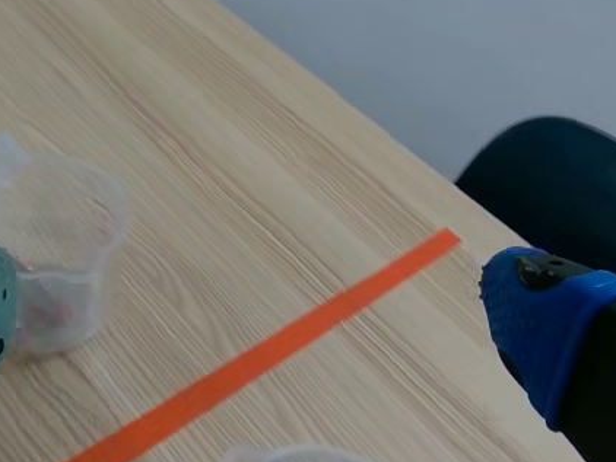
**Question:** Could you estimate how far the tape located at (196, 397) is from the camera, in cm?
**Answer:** 34.4 centimetres

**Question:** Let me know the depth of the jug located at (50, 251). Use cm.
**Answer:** 38.9 centimetres

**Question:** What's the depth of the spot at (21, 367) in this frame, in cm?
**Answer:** 32.6 centimetres

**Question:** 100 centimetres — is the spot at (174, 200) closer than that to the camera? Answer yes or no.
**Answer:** Yes

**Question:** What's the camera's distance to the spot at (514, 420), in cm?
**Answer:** 39.8 centimetres

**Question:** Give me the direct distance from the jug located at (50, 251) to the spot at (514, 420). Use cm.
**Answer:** 34.4 centimetres

